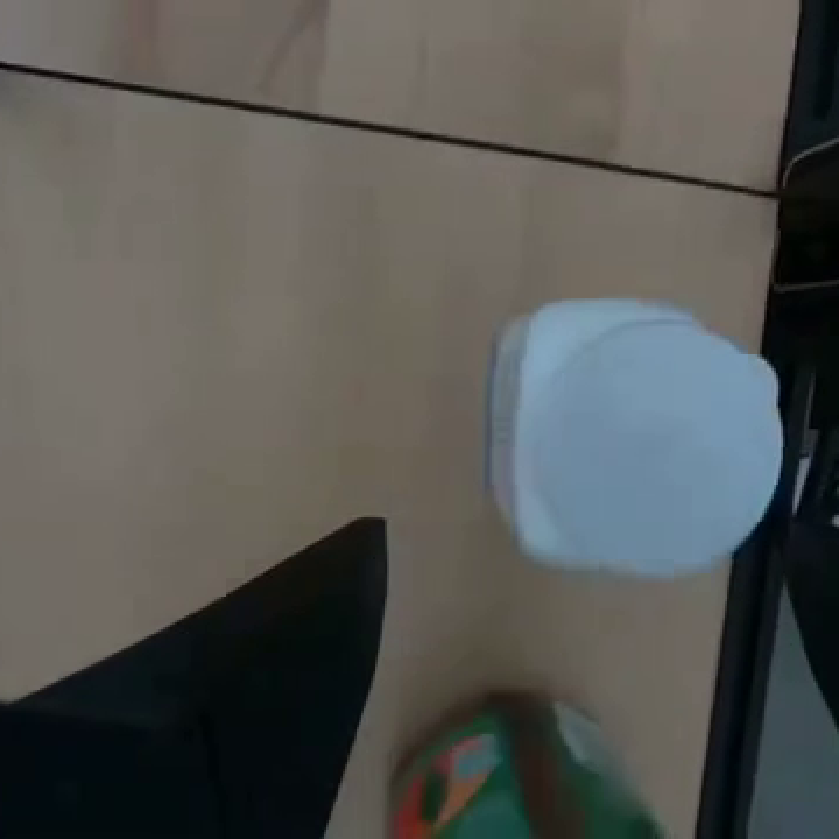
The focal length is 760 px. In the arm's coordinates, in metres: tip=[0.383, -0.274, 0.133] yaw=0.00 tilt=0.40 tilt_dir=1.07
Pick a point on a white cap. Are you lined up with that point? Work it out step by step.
White cap: at (637, 436)
Where the gripper would land: (586, 550)
Offset right in the image ≈ 0.007 m
Offset up in the image ≈ 0.018 m
Image right, in the arm's axes = (cos(yaw), sin(yaw)) = (cos(0.00), sin(0.00)) = (1.000, 0.000)
Image up, in the arm's axes = (-sin(yaw), cos(yaw)) = (0.000, 1.000)
Move = offset right × image right + offset up × image up = 0.007 × (1.000, 0.000) + 0.018 × (0.000, 1.000) = (0.007, 0.018) m
Goal = tip + move = (0.383, -0.274) + (0.007, 0.018) = (0.390, -0.256) m
Length of the move = √(0.007² + 0.018²) = 0.019 m
Lined up (within 0.02 m)? 0.019 < 0.02, so yes
